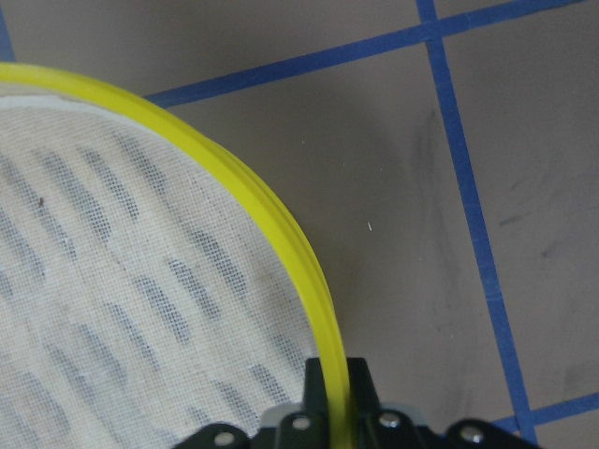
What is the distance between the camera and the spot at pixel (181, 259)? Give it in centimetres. Somewhere near 16.3 centimetres.
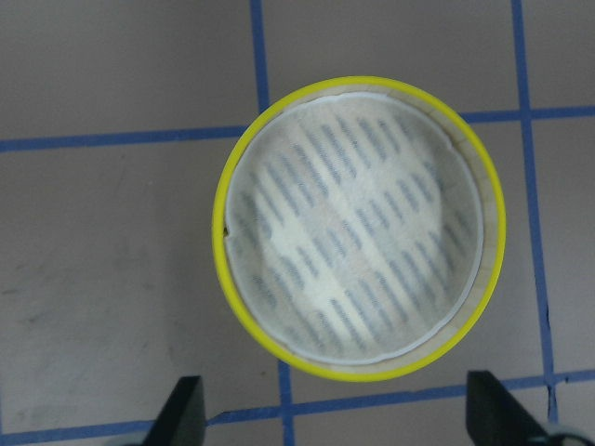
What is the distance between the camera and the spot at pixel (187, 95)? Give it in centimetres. Somewhere near 36.8 centimetres.
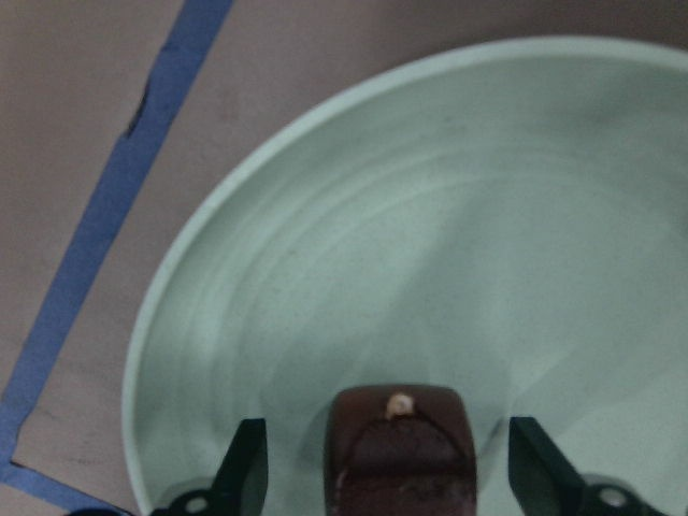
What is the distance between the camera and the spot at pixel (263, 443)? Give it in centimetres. Somewhere near 14.2 centimetres.
